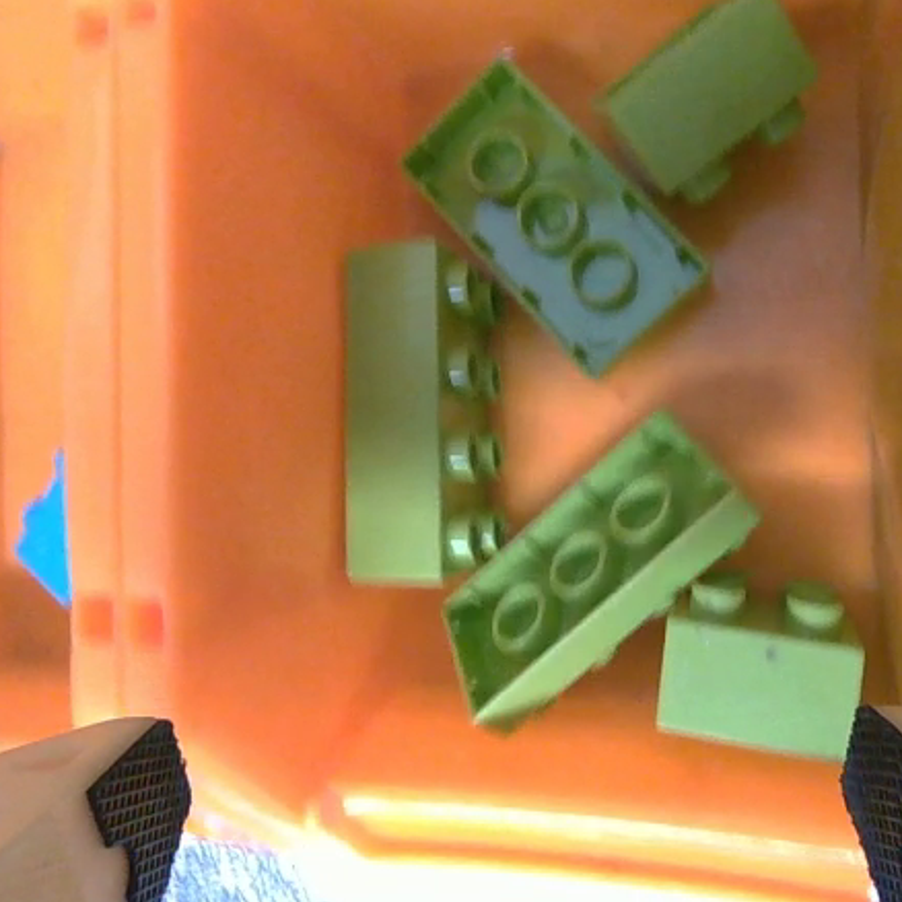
how big is the lime green lego at (571,237) lengthwise
A: 4 cm
B: 11 cm
C: 6 cm
D: 2 cm
-> C: 6 cm
Okay, the lime green lego at (571,237) versus the lime green brick at (762,676): which one's closer to the camera?
A: the lime green brick
B: the lime green lego
-> A: the lime green brick
Tell me the distance between the camera and the orange bin at (110,281).
A: 11 cm
B: 1 cm
C: 6 cm
D: 3 cm
-> A: 11 cm
is the lime green brick at (762,676) thinner than 4.2 cm across
A: No
B: Yes
-> B: Yes
Is the lime green lego at (571,237)'s width under 6 cm?
A: Yes
B: No
-> A: Yes
